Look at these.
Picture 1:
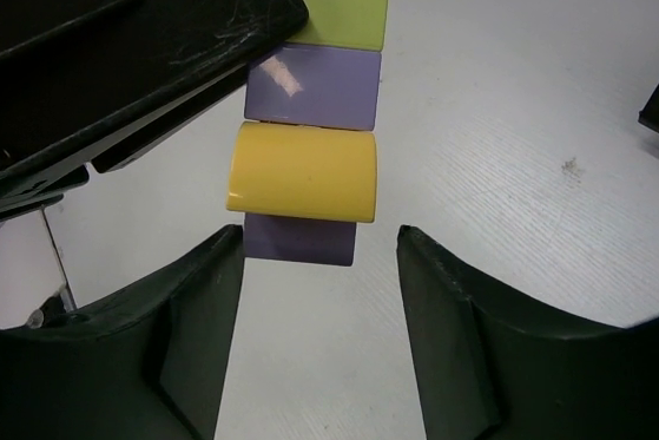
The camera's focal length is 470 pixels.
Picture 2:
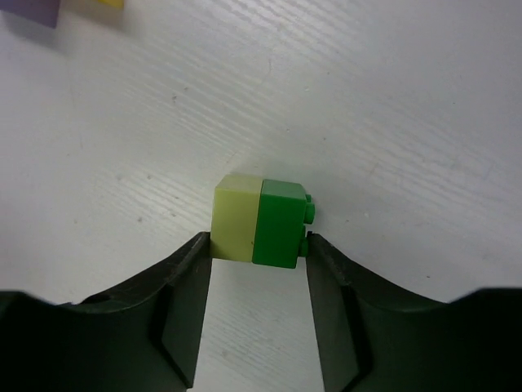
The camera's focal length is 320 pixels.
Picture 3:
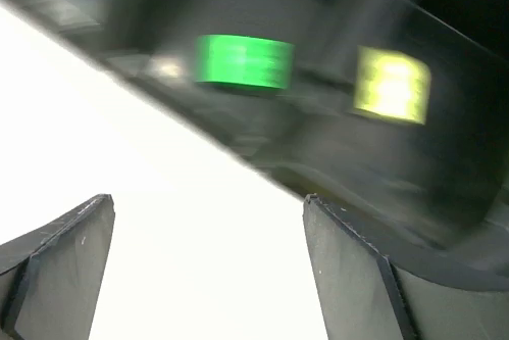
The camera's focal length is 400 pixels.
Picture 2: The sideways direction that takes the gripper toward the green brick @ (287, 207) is right.
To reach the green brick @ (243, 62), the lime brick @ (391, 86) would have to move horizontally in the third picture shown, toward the left.
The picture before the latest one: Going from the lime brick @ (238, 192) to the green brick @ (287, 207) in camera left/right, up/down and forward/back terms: 0.8 inches to the right, 0.2 inches down and 0.0 inches back.
